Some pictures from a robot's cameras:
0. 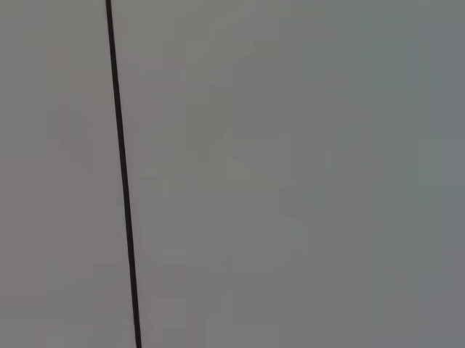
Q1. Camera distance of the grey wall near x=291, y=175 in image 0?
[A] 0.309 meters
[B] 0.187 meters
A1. A

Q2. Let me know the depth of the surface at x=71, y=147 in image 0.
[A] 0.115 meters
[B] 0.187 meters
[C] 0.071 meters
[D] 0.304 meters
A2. D

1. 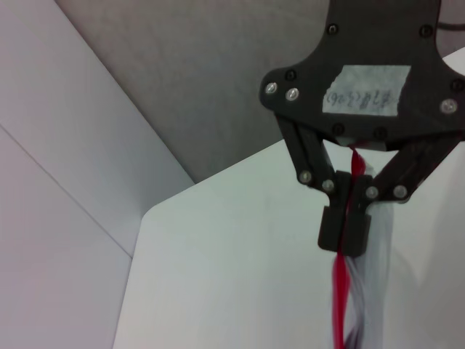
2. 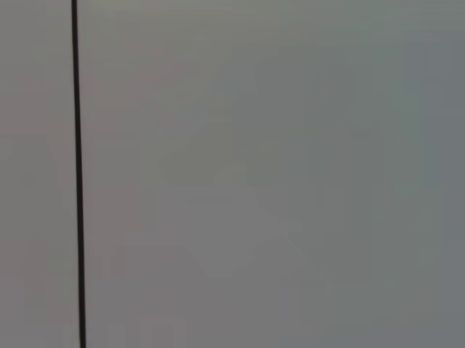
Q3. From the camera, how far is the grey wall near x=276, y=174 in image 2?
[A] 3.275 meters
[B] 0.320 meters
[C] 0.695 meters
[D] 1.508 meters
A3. B

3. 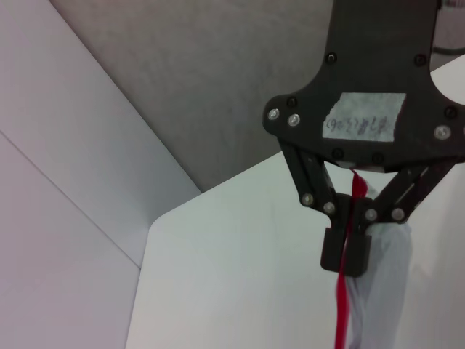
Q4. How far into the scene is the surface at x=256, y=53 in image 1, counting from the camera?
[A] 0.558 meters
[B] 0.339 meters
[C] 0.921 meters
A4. C

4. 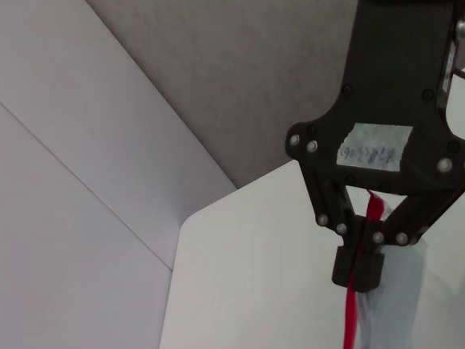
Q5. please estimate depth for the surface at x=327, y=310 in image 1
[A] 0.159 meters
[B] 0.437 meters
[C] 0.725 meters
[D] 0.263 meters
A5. B

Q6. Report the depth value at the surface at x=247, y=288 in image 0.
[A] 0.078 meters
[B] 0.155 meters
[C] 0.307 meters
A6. C

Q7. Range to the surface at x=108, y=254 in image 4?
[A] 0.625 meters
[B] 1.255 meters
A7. A

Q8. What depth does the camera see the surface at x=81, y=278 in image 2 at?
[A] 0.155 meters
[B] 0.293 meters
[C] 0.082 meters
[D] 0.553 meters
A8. B

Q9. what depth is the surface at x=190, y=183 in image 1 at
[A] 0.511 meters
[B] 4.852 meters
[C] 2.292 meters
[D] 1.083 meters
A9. D

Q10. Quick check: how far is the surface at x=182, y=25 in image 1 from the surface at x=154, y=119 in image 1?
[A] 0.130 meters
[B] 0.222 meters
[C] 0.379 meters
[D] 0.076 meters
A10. B

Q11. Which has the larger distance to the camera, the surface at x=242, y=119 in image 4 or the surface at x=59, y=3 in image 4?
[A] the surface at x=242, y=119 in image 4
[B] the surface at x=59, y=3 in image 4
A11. A

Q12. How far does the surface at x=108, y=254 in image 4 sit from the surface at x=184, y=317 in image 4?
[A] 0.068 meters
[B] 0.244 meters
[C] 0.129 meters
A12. C

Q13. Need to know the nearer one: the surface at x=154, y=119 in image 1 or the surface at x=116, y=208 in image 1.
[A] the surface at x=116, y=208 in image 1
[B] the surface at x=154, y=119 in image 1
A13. A

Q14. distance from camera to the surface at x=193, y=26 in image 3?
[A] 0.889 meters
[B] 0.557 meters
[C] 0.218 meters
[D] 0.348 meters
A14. A

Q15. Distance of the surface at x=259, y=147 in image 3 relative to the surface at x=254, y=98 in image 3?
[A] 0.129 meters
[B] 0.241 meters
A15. A

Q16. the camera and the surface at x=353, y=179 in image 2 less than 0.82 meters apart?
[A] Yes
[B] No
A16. A

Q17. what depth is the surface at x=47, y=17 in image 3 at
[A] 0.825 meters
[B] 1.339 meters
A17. A

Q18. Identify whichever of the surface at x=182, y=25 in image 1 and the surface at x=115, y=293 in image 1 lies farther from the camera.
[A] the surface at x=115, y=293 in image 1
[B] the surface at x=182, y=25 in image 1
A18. B

